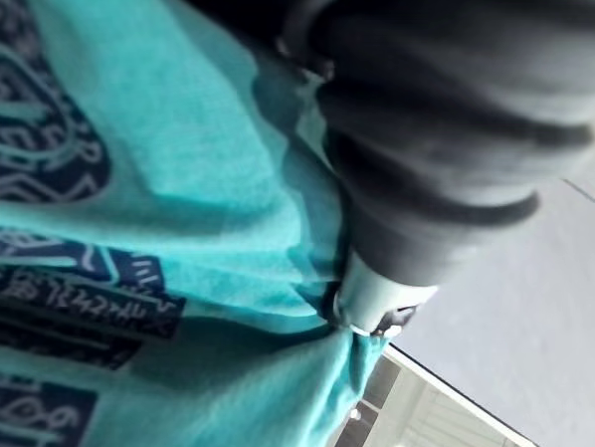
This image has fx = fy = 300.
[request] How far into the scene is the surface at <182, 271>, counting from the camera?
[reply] 0.074 m
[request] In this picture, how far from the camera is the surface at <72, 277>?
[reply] 0.067 m
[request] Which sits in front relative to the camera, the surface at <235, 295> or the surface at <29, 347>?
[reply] the surface at <29, 347>
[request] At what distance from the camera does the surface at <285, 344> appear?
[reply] 0.087 m
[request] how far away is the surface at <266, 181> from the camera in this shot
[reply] 0.066 m
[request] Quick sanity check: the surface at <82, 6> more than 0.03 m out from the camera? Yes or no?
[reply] yes
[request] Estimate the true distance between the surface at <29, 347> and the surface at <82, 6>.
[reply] 0.062 m
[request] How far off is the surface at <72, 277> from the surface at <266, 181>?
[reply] 0.047 m
